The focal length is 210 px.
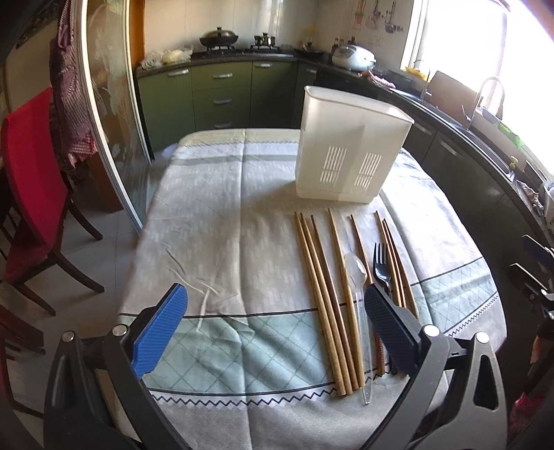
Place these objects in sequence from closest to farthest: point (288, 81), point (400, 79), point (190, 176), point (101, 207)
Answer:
1. point (190, 176)
2. point (400, 79)
3. point (101, 207)
4. point (288, 81)

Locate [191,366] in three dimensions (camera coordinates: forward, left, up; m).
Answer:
(0.163, 0.081, -0.135)

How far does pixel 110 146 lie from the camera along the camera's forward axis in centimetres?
65.1

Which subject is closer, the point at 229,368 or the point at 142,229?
the point at 229,368

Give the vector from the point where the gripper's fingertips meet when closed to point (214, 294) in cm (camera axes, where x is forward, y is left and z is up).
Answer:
(8.4, 6.5, -3.8)

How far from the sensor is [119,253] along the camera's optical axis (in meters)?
0.986

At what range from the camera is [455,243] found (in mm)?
293

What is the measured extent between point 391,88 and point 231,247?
1.262m

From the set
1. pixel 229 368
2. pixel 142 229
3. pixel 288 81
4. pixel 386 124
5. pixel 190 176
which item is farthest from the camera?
pixel 288 81

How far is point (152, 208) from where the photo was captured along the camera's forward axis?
28.5 cm

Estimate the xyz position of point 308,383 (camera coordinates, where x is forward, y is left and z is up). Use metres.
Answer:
(0.162, -0.032, -0.150)

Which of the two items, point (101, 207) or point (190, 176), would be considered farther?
point (101, 207)

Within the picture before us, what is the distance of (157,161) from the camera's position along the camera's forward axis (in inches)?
60.38

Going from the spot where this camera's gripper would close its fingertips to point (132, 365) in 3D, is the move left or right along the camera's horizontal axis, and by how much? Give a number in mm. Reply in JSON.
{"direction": "left", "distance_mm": 48}

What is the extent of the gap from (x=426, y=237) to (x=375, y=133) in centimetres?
19.8

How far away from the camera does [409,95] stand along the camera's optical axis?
3.105 feet

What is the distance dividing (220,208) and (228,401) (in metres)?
0.243

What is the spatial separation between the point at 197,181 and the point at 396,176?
398 millimetres

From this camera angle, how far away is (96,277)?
857 millimetres

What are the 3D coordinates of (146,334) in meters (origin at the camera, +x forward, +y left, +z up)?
(0.066, 0.052, -0.043)

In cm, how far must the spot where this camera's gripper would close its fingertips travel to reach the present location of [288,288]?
10.5

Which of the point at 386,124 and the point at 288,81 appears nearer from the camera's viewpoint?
the point at 386,124

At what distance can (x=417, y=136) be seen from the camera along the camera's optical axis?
30.21 inches

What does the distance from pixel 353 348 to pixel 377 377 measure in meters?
0.047

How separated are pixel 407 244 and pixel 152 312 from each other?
32.7 cm

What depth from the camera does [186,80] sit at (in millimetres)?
1179

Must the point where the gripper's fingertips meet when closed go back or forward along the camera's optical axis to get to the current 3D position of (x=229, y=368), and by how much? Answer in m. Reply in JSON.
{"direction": "forward", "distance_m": 0.036}
